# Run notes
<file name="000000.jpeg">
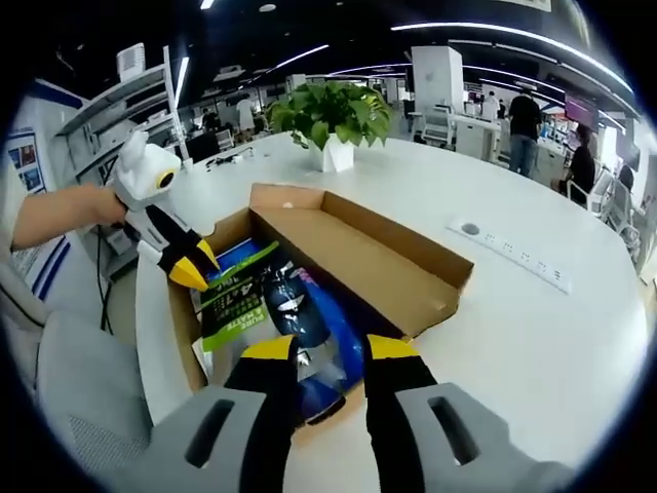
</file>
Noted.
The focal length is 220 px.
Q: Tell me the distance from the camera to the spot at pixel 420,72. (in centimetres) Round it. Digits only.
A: 365
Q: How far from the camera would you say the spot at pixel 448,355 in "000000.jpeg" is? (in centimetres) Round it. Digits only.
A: 19
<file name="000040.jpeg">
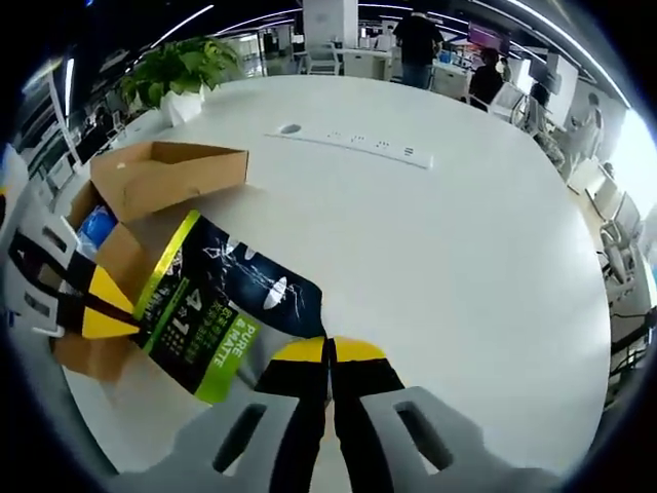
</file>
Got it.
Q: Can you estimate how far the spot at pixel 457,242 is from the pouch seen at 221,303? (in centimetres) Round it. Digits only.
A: 22
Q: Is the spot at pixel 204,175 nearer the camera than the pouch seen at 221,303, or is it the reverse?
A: pouch seen at 221,303
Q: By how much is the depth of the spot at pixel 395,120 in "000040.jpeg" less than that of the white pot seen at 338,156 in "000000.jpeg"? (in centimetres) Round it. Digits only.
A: 25
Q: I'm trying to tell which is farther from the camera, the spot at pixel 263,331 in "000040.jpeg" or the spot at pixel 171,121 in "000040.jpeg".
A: spot at pixel 171,121 in "000040.jpeg"
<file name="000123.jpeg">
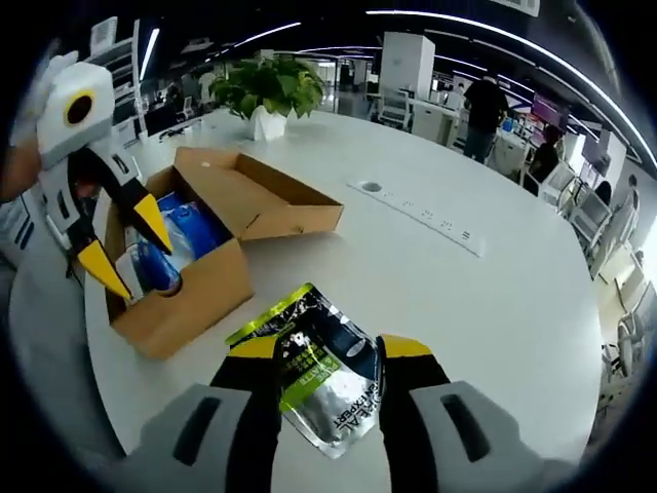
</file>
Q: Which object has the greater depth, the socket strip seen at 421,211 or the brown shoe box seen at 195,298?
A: socket strip
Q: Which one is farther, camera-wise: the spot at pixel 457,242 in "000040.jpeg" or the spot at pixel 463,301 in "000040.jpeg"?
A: spot at pixel 457,242 in "000040.jpeg"
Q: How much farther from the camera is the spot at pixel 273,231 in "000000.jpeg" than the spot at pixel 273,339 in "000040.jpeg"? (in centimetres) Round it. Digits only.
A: 14
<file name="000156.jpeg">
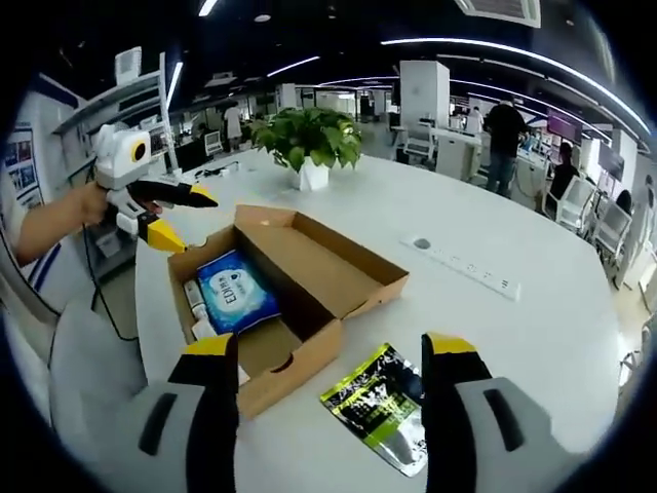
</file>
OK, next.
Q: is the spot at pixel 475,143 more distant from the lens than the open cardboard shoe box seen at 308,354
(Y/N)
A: Y
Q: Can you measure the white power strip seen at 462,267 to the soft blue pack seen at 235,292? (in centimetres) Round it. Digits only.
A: 43
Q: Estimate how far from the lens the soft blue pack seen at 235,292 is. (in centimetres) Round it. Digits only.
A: 33
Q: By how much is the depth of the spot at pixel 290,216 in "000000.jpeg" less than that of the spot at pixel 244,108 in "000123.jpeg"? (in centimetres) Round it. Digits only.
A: 15
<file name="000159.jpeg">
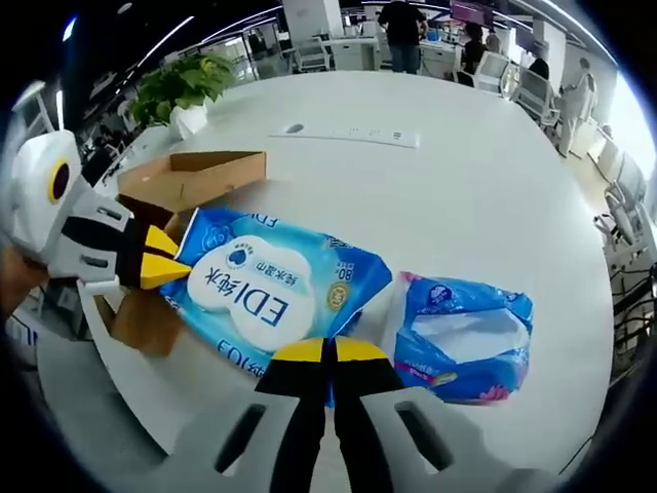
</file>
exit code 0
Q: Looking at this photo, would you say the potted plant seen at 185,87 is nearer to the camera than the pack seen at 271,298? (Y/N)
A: N
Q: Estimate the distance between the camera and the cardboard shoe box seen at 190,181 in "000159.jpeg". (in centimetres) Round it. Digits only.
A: 18
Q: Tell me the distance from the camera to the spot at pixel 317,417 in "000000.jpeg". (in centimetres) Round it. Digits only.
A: 11
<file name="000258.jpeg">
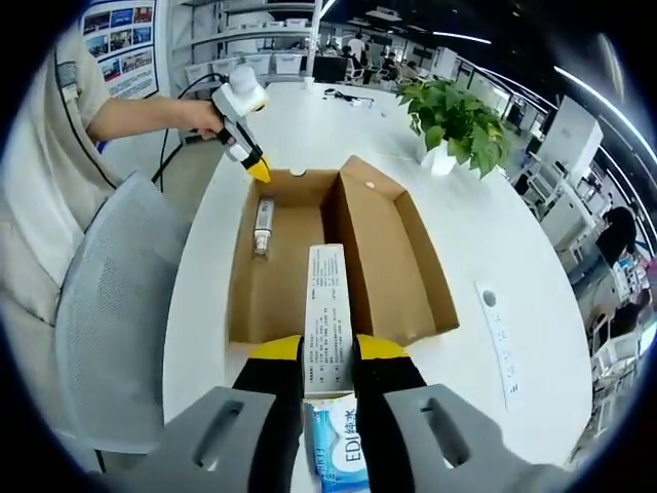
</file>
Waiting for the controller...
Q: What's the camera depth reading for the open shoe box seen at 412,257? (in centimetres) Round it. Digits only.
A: 37
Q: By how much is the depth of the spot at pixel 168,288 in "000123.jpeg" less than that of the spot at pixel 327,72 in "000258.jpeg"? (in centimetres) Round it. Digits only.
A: 195
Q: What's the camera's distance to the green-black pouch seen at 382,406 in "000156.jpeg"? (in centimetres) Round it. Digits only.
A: 20
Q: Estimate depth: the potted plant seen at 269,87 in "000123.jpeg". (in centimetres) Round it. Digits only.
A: 50
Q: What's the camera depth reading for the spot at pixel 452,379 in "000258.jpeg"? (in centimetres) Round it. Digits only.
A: 25
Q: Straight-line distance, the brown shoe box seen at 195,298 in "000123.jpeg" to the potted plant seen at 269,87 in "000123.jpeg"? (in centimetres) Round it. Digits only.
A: 60
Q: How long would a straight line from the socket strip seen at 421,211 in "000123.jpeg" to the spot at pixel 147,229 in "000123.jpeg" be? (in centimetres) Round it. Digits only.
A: 41
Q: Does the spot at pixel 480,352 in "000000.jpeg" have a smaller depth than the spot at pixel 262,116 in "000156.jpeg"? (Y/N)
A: Y
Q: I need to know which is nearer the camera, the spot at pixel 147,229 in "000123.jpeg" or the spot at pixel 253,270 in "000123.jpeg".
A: spot at pixel 147,229 in "000123.jpeg"
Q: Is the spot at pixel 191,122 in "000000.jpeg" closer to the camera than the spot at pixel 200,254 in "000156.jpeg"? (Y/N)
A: N
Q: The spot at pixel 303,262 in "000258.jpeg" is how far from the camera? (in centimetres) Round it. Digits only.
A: 35
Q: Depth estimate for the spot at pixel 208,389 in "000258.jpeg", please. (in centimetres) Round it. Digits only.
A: 21
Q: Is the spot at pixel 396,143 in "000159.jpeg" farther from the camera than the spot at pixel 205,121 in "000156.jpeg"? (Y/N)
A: N
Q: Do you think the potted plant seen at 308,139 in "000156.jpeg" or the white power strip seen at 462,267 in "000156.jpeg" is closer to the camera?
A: white power strip
